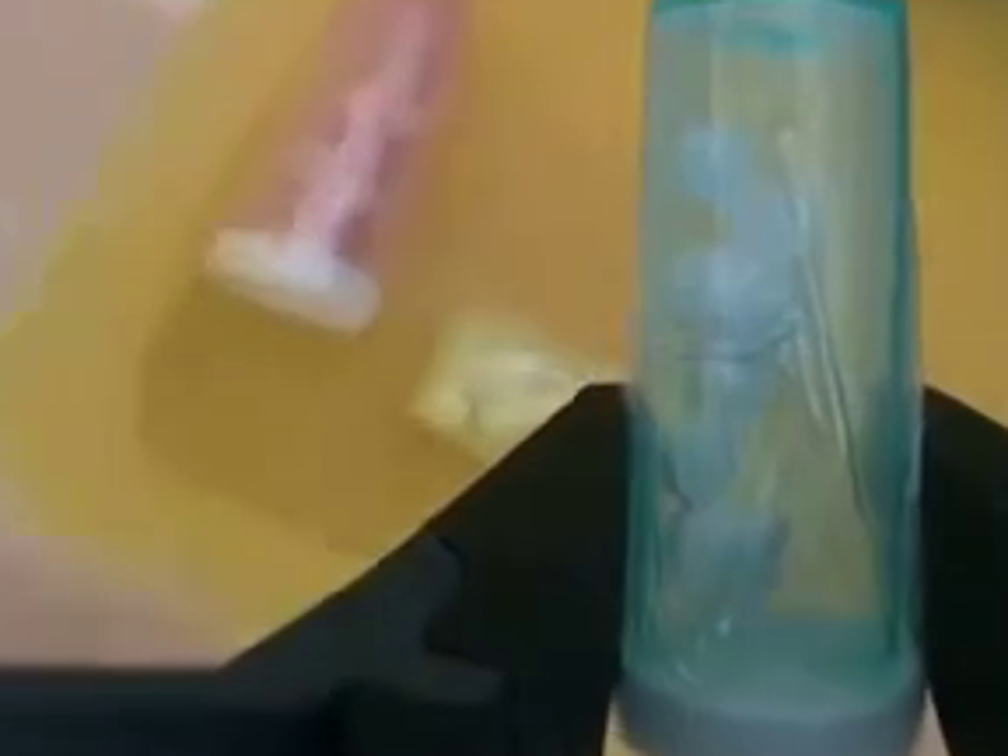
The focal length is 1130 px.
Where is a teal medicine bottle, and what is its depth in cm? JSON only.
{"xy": [771, 239], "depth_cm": 8.8}
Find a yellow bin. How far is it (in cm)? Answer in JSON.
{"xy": [586, 26], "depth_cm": 22.4}
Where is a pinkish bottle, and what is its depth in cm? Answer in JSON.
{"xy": [344, 148], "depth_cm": 18.7}
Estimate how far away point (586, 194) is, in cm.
21.8
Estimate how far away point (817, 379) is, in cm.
8.7
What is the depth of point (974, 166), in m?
0.23
